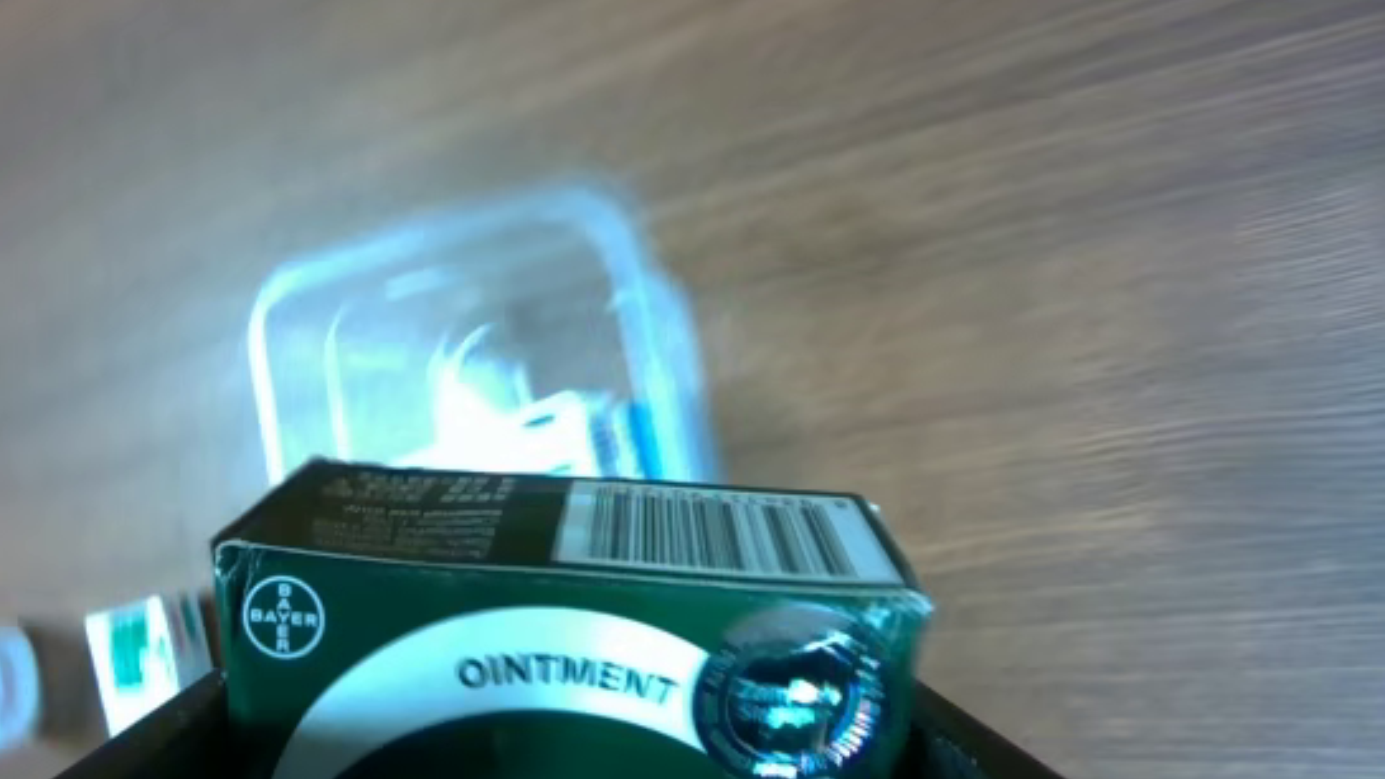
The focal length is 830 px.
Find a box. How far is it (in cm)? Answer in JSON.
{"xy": [577, 663], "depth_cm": 7.3}
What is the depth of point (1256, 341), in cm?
25.3
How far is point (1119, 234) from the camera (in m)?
0.267
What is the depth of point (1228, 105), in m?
0.257
